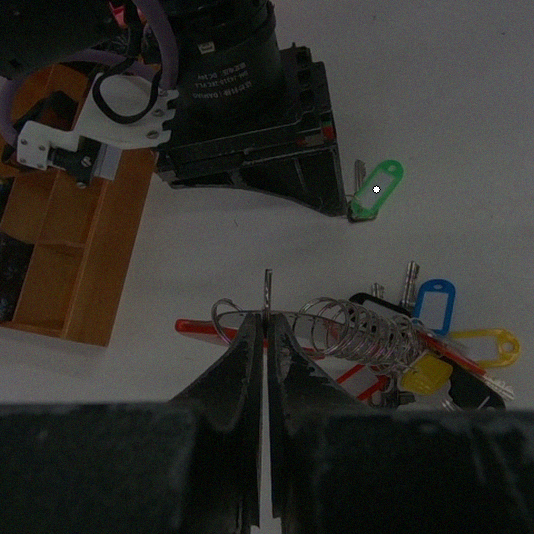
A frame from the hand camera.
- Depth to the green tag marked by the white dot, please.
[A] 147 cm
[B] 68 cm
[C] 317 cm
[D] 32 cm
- D
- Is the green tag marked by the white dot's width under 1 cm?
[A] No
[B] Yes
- A
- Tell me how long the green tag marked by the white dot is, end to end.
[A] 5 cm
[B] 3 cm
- A
